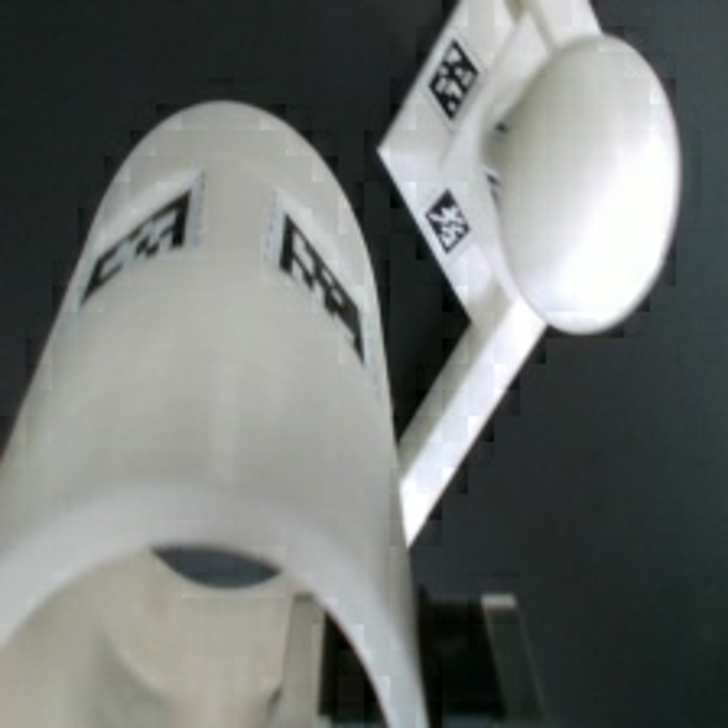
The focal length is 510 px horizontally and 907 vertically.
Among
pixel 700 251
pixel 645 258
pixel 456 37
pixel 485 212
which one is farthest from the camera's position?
pixel 700 251

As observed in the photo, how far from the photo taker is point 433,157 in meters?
0.282

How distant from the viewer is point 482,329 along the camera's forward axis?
303 millimetres

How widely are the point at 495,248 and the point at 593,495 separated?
0.159m

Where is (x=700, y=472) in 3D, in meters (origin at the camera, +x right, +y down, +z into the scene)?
(0.229, 0.045, 0.357)

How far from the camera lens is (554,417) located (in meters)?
0.338

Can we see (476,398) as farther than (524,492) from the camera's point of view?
No

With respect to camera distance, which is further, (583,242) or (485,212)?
(485,212)

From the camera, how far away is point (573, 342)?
33.1 cm

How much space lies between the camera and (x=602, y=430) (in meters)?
0.343

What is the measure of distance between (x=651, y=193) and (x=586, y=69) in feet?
0.103

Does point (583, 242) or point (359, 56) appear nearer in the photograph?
point (583, 242)

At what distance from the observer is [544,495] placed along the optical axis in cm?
34.6

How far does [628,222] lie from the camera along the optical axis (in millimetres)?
167

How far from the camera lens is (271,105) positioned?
28.9cm

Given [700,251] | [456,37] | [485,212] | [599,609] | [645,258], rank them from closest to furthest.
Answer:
[645,258] < [485,212] < [456,37] < [700,251] < [599,609]

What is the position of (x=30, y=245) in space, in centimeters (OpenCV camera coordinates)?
(-18.9, -3.5, 28.7)

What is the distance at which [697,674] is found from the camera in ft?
1.261

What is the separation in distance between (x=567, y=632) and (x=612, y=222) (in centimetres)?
24.7

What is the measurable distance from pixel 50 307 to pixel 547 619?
13.25 inches

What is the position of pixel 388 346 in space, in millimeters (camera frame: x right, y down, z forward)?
(12, -4, 318)

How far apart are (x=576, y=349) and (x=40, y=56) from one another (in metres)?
0.326
